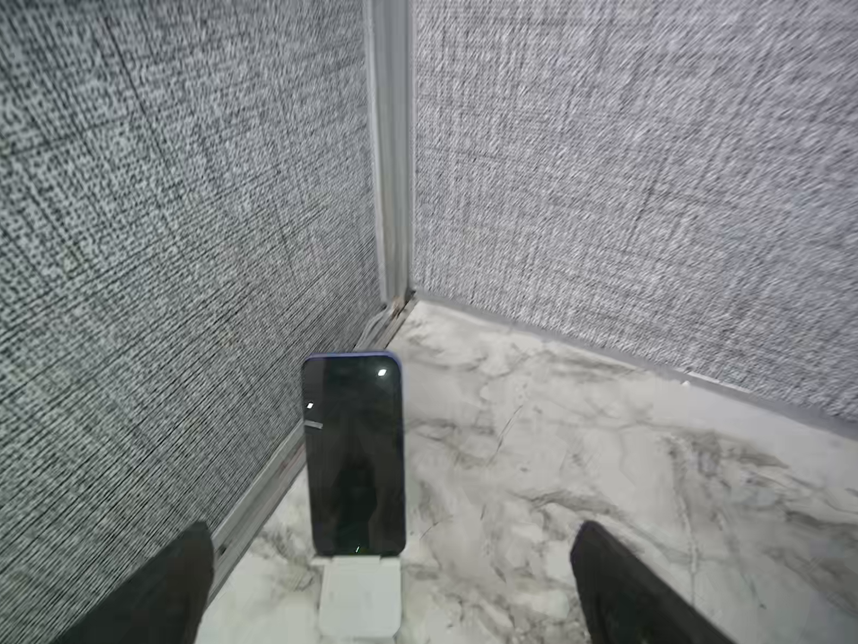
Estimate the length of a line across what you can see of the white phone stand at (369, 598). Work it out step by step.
Real span ~ 6.8 cm
Edge pixels: (319, 598), (401, 598)
Span in pixels = 401 - 319 = 82 px
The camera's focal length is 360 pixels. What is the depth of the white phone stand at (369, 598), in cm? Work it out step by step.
Distance from the camera = focal length * real span / span in pixels = 360 * 6.8 / 82 = 29.9 cm
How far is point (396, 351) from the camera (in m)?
0.489
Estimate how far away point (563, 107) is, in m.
0.383
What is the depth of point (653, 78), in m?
0.338
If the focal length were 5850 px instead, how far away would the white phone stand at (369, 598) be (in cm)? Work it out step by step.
Distance from the camera = focal length * real span / span in pixels = 5850 * 6.8 / 82 = 485.1 cm
